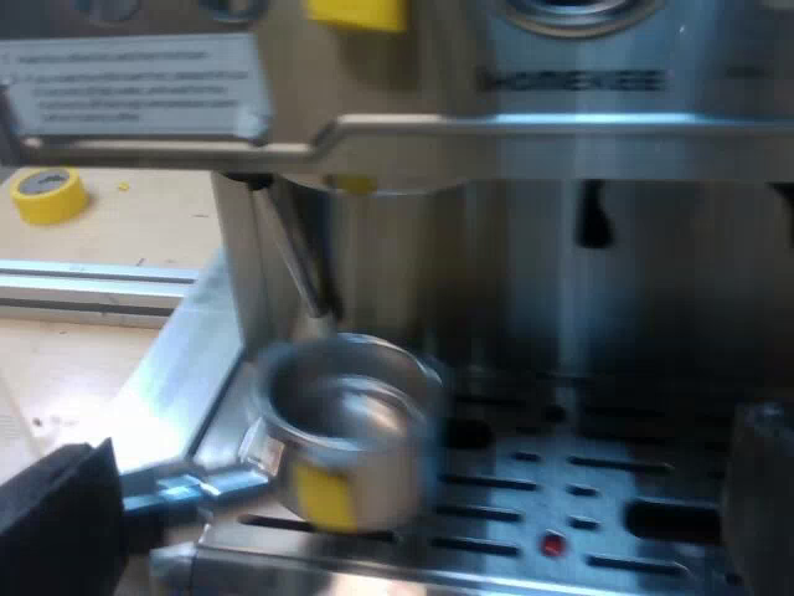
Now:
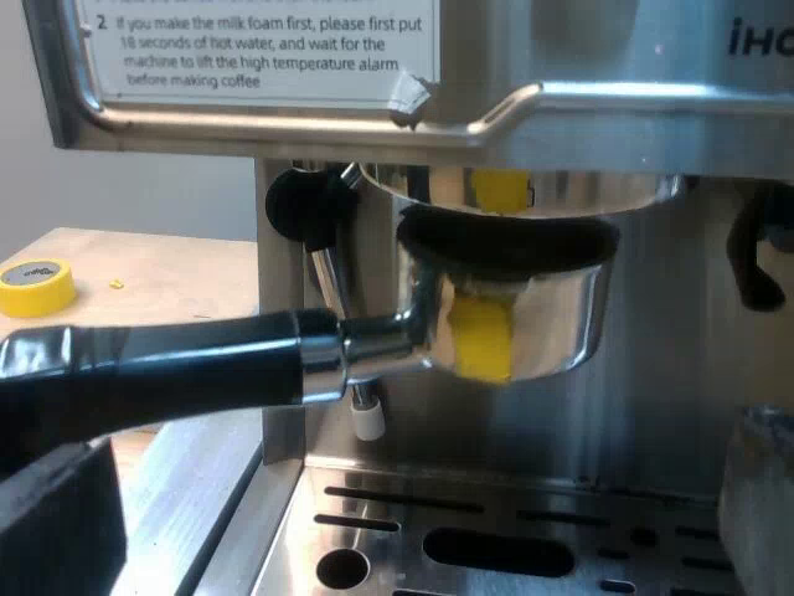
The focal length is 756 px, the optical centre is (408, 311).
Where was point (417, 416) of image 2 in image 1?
[363, 320]
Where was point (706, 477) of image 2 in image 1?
[607, 362]
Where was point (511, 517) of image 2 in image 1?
[442, 400]
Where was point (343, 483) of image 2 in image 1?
hidden
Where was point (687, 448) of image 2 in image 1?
[590, 340]
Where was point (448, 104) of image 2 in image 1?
[283, 130]
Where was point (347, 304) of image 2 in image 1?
[292, 231]
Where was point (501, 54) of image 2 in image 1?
[316, 92]
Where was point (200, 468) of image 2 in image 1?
[189, 366]
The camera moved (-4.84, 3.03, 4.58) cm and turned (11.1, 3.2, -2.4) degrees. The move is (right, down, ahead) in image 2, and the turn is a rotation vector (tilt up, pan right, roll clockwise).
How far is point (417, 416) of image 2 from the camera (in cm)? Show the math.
Same point in image 1: (363, 320)
Lens distortion: small
Without the rotation = (363, 320) rotated by (-11.1, -3.2, 2.4) degrees = (315, 466)
Disparity in x = 315 - 417 = -102 px
Pixels from centre = 315 - 408 = -93 px
Depth = (focal length * move right - pixels from centre * move ahead) / disparity = (756 * (-4.84) - (-93) * 4.58) / (-102) = (-3659.04 - (-425.94)) / (-102) = -3233.1 / (-102) = 31.7 cm
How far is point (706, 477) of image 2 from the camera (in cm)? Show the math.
Same point in image 1: (607, 362)
Lens distortion: small
Without the rotation = (607, 362) rotated by (-11.1, -3.2, 2.4) degrees = (563, 519)
Disparity in x = 563 - 706 = -143 px
Pixels from centre = 563 - 408 = 155 px
Depth = (focal length * move right - pixels from centre * move ahead) / disparity = (756 * (-4.84) - 155 * 4.58) / (-143) = (-3659.04 - 709.9) / (-143) = -4368.94 / (-143) = 30.6 cm
